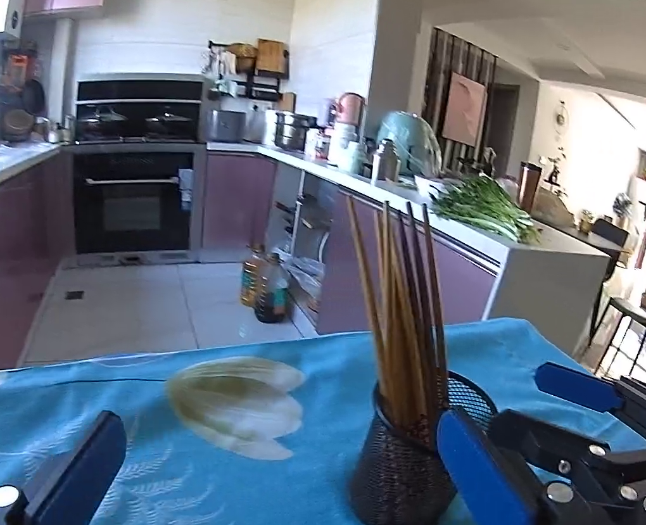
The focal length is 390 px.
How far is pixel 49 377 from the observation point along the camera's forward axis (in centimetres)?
27.5

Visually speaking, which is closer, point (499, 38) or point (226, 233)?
point (226, 233)

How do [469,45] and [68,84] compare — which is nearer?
[68,84]

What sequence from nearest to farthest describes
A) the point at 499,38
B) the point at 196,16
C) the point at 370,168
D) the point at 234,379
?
the point at 234,379, the point at 370,168, the point at 196,16, the point at 499,38

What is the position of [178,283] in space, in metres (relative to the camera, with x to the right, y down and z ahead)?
(-0.833, 0.112, 2.156)

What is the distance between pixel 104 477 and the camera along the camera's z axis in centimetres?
8.2

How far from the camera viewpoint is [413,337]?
0.26 m

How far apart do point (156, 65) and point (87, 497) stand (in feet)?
9.52

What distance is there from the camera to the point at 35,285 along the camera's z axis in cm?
145.2

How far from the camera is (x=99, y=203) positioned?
6.676ft

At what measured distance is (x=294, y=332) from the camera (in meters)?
1.87

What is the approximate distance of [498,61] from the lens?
364.0 centimetres

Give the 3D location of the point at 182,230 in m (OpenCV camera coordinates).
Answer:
(-0.877, -0.211, 2.334)

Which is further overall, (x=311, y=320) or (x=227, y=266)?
(x=227, y=266)

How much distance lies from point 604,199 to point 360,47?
4901 mm

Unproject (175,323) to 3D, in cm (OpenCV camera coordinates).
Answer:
(-70.6, 28.8, 175.7)

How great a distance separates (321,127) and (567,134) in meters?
3.96

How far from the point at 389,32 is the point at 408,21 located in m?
0.15

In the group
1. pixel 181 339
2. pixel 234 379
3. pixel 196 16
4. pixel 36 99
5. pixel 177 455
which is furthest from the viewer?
pixel 196 16

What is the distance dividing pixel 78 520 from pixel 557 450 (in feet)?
0.52

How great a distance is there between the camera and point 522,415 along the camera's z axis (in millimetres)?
136

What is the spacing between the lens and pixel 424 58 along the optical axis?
10.476 feet

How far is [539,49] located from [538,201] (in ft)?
7.69
